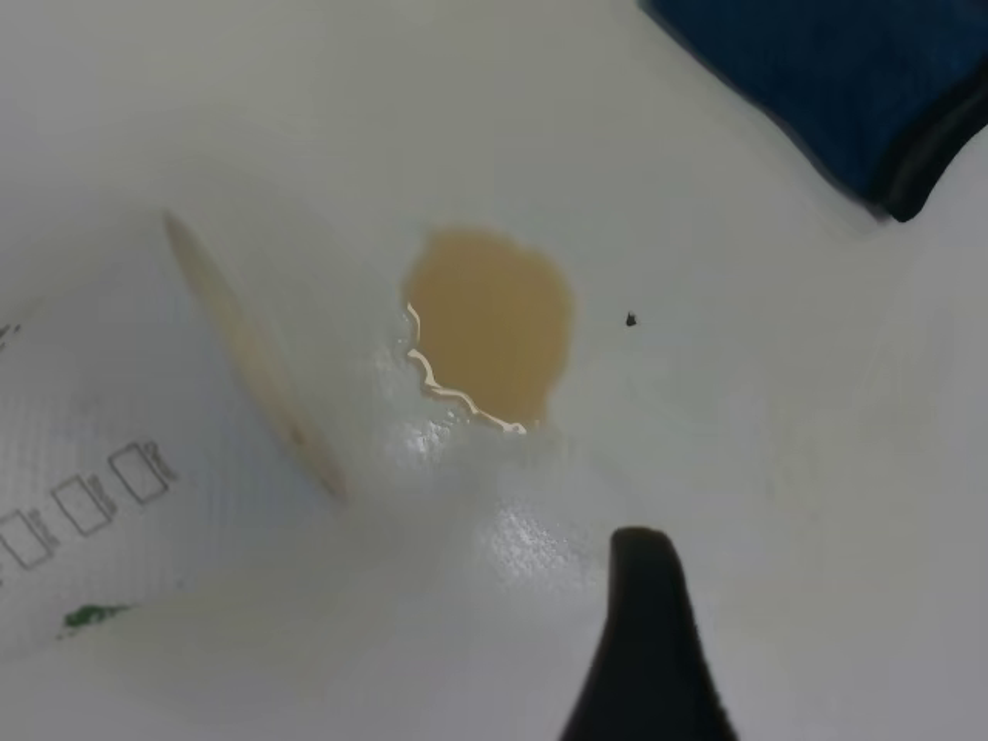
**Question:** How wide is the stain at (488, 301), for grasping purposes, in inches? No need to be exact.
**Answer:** ~2 inches

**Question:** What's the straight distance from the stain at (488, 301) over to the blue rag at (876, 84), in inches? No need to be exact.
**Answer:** ~7 inches

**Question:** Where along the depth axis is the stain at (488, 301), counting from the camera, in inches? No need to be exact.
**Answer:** ~12 inches

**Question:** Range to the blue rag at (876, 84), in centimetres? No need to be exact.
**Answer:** ~35 centimetres

